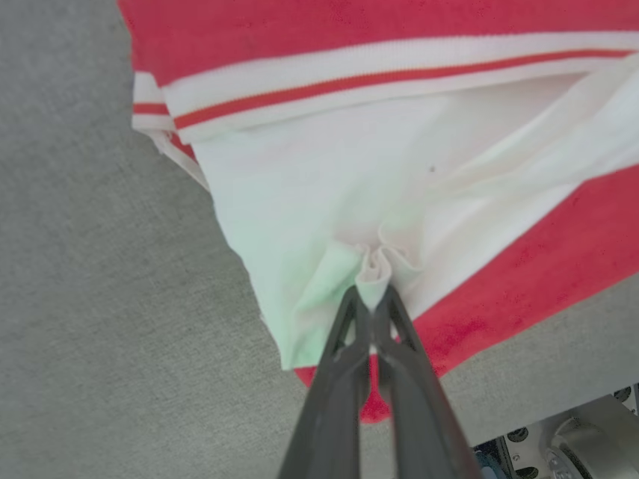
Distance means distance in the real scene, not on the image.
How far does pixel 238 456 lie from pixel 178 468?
1.31 inches

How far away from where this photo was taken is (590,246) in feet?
0.505

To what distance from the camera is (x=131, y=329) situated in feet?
0.582

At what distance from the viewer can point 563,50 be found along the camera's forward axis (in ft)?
0.383

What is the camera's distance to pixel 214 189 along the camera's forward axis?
128 millimetres

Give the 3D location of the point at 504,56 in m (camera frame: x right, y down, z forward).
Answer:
(0.064, -0.064, 0.118)

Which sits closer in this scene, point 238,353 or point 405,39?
point 405,39

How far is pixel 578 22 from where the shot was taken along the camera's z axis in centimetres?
11.6

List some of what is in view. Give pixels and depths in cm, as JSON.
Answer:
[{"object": "white sleeve", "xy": [422, 175], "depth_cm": 12.8}]

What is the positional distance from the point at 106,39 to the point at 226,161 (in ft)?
0.213

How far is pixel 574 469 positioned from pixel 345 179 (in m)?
0.445

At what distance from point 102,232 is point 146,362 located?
65mm

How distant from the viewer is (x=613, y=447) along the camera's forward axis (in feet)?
1.096

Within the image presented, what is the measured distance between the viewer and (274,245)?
5.14 inches

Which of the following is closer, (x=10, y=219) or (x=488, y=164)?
(x=488, y=164)

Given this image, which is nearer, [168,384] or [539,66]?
[539,66]

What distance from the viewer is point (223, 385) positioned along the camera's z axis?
18.7 cm

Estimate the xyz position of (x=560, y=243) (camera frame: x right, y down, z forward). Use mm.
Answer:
(109, 2, 153)
